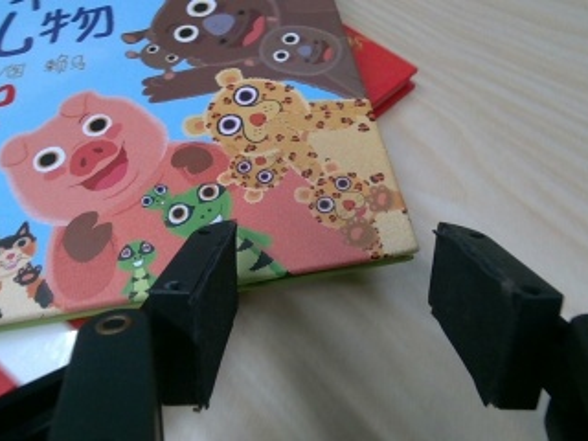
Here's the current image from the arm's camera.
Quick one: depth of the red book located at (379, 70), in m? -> 0.168 m
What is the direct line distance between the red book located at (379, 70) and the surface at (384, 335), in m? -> 0.108 m
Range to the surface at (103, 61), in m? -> 0.164 m
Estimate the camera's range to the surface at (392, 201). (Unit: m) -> 0.117 m
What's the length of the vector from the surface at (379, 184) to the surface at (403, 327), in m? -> 0.047 m
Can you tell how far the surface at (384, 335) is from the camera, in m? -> 0.128 m
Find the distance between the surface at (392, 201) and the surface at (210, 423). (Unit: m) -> 0.085 m
